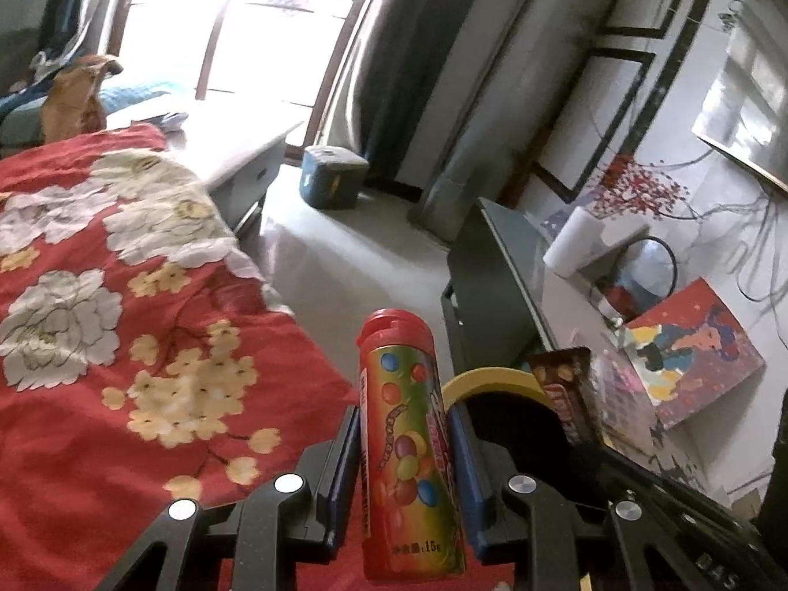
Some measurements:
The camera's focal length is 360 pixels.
If I poke the painting at (690, 359) on its right side, will it slide toward the centre of the photo?
A. no B. yes
B. yes
Which sits closer to the frame's right border: the painting at (690, 359) or the wrapper at (565, 397)?
A. the wrapper B. the painting
B. the painting
If the wrapper at (565, 397) gets towed away from the middle of the image, which side goes last, right or left?
A. right B. left
B. left
